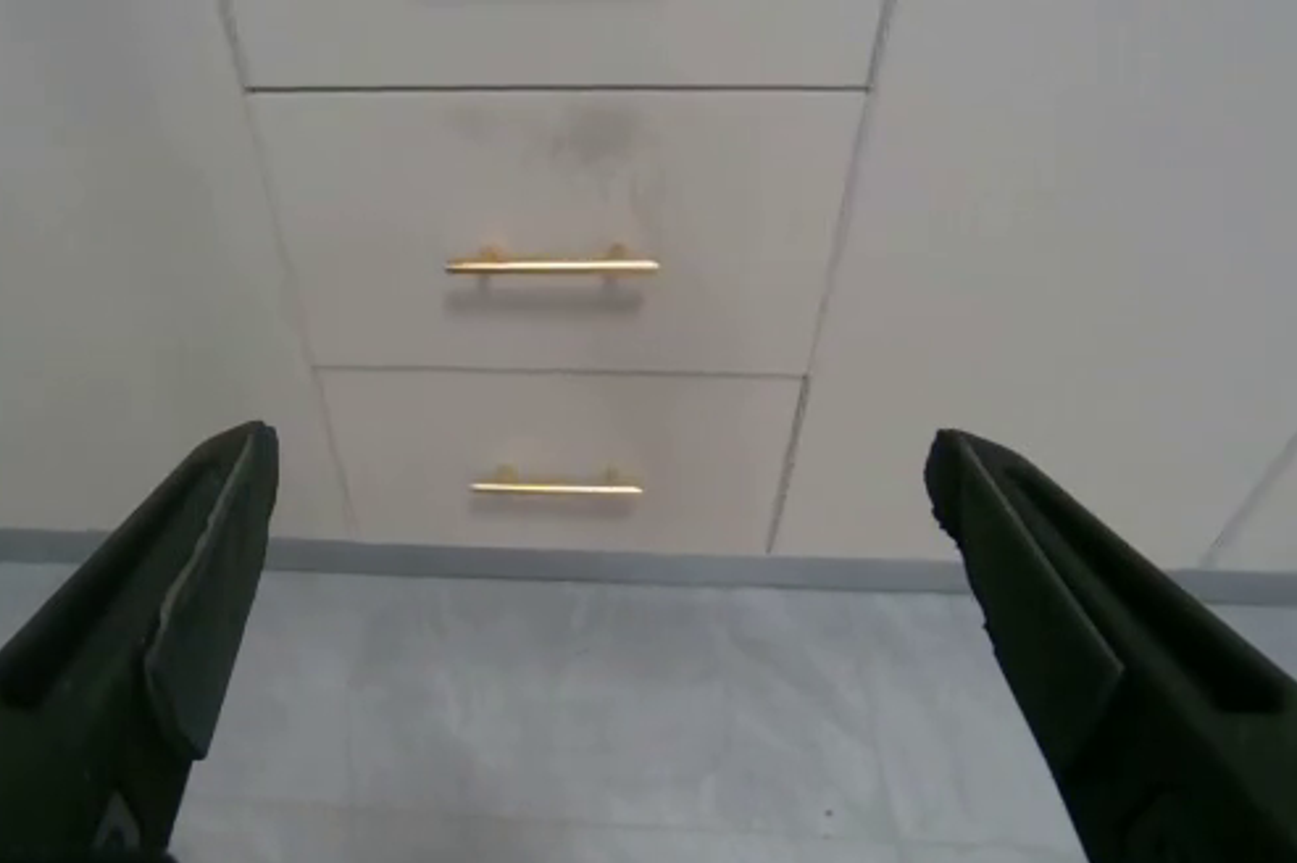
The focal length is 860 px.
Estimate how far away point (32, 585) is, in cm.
92.3
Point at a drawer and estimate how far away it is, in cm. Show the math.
Location: (687, 435)
Opposite edges: (341, 457), (780, 466)
Span in pixels = √((780 - 341)² + (466 - 457)²) = 439 px
Real span ≈ 41.7 cm
Depth = focal length · real span / span in pixels = 860 · 41.7 / 439 = 81.7 cm
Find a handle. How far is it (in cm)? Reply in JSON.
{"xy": [488, 264], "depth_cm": 65.5}
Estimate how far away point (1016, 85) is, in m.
0.557
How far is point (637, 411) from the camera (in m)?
0.768
